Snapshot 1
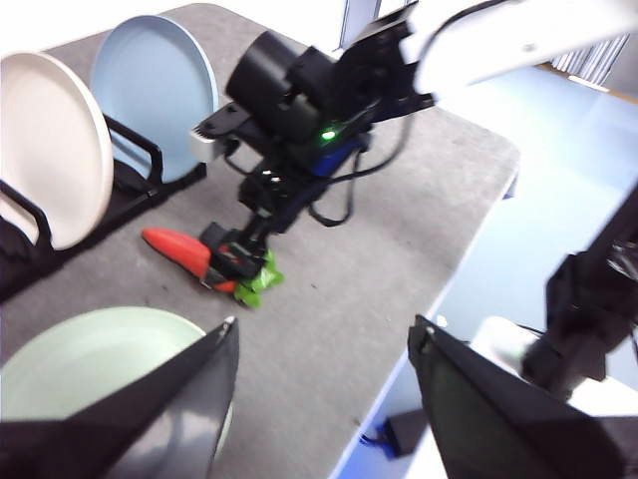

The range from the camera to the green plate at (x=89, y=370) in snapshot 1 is 415 millimetres.
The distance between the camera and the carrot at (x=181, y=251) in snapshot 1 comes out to 500 millimetres.
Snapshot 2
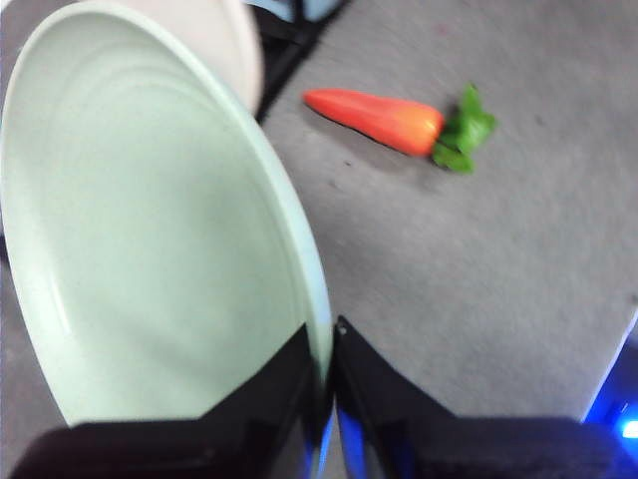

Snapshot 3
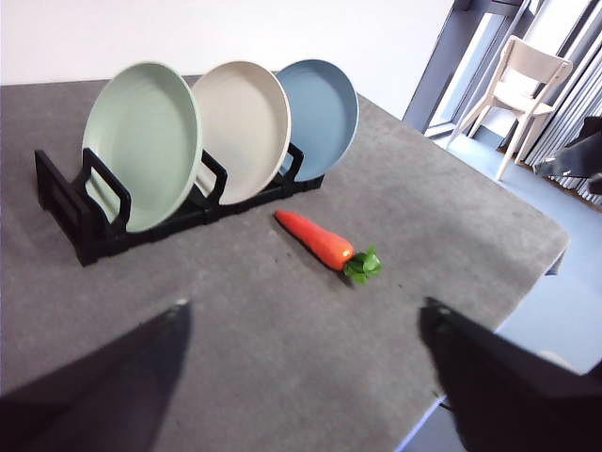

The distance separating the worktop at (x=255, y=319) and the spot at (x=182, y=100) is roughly 263 millimetres.
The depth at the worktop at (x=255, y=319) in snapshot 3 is 481 millimetres.
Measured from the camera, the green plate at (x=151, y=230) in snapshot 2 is 178 millimetres away.
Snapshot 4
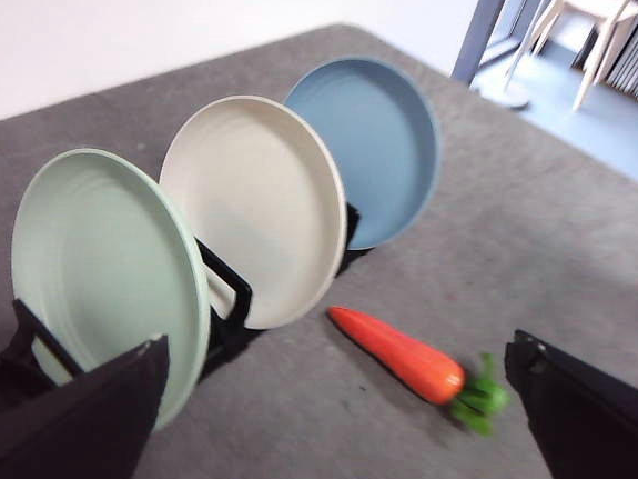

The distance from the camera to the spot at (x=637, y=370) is 521 millimetres.
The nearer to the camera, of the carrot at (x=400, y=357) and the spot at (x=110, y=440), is the spot at (x=110, y=440).
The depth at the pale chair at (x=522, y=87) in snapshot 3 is 2871 millimetres.
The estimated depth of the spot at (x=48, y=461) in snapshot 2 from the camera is 52 millimetres.
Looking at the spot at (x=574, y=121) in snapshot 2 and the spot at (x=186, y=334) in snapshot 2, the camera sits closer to the spot at (x=186, y=334) in snapshot 2.
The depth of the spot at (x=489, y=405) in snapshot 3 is 96 millimetres.
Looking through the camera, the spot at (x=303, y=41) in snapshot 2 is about 432 millimetres away.
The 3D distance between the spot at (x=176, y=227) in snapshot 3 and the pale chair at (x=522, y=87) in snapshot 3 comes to 2972 millimetres.
